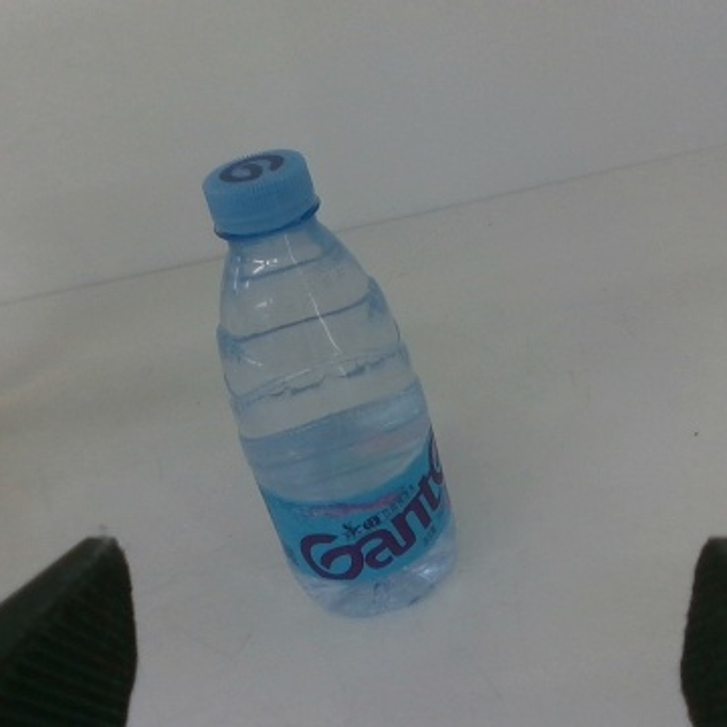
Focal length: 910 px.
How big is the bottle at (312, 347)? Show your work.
Physical size ≈ 16.1 cm
Opposite edges: (257, 154), (386, 608)
Size in the image = √((386 − 257)² + (608 − 154)²) = 472 px
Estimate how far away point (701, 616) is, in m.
0.113
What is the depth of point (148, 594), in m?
0.364
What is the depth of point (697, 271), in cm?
48.5
